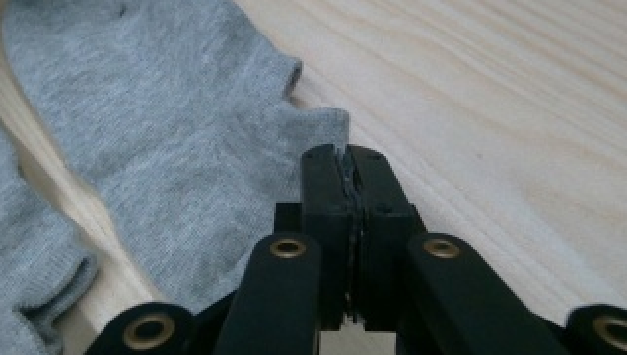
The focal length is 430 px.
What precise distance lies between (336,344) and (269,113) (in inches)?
2.62

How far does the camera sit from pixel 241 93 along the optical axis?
137 millimetres

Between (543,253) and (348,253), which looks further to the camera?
(543,253)

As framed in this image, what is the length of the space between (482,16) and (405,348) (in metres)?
0.138

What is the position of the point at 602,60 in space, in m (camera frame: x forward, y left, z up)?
(0.153, -0.104, 0.042)

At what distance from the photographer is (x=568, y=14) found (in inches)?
6.40

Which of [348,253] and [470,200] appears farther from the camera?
[470,200]

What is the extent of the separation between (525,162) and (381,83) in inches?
2.13

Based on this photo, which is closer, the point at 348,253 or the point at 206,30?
the point at 348,253

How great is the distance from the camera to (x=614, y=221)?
0.425 ft

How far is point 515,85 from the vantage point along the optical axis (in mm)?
150

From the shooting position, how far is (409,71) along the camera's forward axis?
155 millimetres

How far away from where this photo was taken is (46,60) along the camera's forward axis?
16.0cm

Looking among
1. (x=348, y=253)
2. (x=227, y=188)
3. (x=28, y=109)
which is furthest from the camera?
(x=28, y=109)

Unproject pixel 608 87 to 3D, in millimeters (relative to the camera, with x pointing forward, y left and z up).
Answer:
(149, -102, 31)

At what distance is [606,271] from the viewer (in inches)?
4.88

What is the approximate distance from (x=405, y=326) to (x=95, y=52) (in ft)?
0.501

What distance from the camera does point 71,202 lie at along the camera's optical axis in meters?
0.140

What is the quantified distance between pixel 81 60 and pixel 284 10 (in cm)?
8.2

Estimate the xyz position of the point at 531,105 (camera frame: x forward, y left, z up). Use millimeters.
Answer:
(147, -75, 25)

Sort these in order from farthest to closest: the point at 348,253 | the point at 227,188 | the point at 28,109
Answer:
the point at 28,109
the point at 227,188
the point at 348,253

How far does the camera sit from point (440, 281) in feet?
0.208
